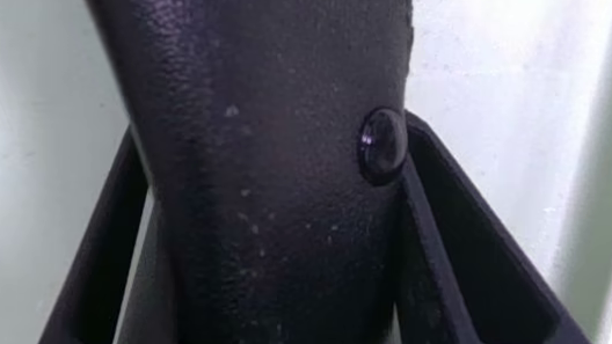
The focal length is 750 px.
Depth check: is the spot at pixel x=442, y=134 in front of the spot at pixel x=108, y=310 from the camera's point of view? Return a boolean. false
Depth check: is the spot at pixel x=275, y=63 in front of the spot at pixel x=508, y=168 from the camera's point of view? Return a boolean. true
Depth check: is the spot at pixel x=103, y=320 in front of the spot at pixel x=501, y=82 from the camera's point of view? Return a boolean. true
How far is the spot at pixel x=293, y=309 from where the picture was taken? The camera is 8.0 cm from the spot at pixel x=293, y=309.
